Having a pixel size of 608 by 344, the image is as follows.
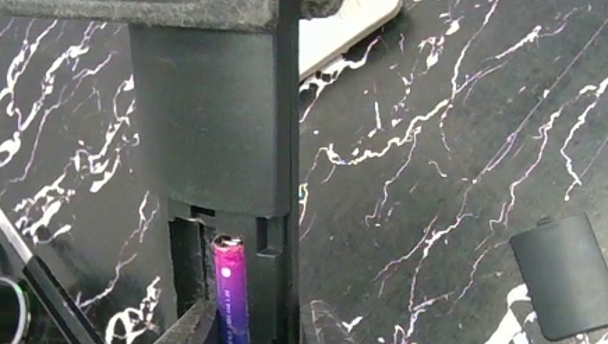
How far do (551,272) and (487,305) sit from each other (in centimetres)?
3.6

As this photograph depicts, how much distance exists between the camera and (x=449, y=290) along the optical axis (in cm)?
32.2

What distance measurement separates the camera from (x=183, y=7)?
0.11 m

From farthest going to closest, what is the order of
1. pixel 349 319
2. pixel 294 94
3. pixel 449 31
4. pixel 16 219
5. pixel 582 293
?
pixel 16 219 → pixel 449 31 → pixel 349 319 → pixel 582 293 → pixel 294 94

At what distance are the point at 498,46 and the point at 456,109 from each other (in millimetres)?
41

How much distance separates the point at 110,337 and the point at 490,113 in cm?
29.2

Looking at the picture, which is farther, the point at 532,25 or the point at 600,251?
the point at 532,25

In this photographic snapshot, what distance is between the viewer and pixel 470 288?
31.8 centimetres

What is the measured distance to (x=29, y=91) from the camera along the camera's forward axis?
53.6cm

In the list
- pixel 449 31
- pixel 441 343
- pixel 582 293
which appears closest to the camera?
pixel 582 293

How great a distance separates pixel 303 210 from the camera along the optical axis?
37.7 centimetres

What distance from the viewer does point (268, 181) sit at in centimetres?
12.0

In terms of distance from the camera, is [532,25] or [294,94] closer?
[294,94]

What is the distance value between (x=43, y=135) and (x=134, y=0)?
44.0cm

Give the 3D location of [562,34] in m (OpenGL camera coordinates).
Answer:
(0.139, 0.073, -0.338)

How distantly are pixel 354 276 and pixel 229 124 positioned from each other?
9.56 inches

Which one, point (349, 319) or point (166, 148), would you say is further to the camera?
point (349, 319)

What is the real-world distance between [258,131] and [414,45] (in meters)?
0.28

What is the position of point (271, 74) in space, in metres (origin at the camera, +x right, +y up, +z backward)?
(-0.006, 0.018, -0.113)

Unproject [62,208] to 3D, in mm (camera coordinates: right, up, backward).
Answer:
(-193, -29, -476)

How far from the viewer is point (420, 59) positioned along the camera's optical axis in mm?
372

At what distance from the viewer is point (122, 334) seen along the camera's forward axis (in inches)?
16.24

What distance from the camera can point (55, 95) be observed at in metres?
0.52
